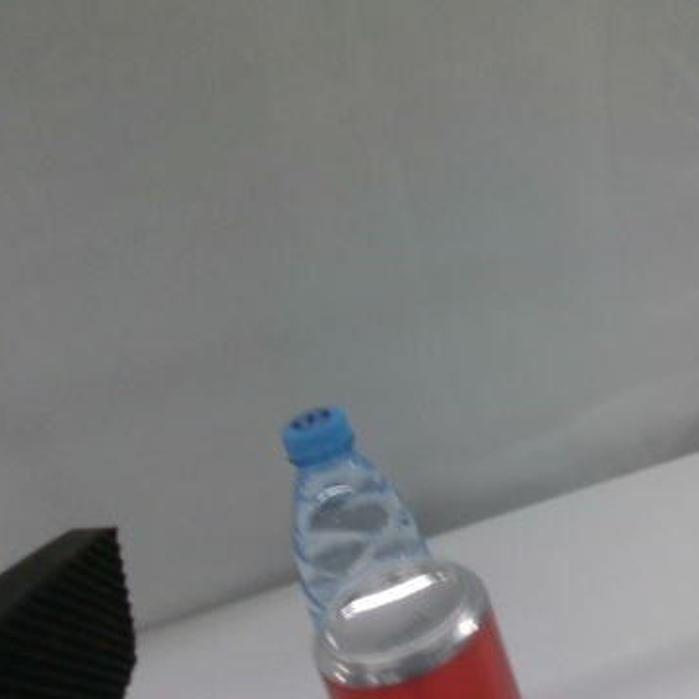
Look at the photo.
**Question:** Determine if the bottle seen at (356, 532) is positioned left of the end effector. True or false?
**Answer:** true

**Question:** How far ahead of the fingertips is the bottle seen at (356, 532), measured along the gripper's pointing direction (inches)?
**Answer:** ~10.1 inches

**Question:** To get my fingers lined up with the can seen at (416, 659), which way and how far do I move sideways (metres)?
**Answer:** 0.015 metres to the left

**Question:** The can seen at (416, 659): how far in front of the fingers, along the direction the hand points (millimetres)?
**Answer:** ~98 millimetres

